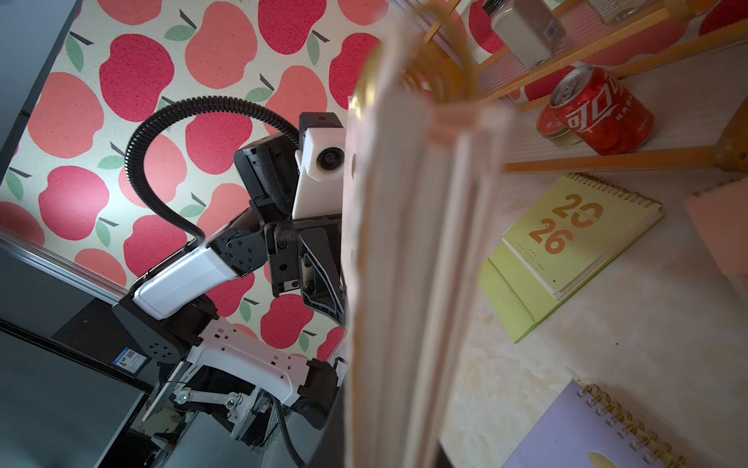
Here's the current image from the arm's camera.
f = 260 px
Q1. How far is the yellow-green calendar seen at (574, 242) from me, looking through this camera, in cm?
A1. Somewhere near 33.1 centimetres.

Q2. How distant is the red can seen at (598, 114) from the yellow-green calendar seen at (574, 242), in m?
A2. About 0.148 metres, straight-line.

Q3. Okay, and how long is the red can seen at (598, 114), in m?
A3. That's around 0.124 metres.

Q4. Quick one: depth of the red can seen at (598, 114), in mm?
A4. Close to 316 millimetres.

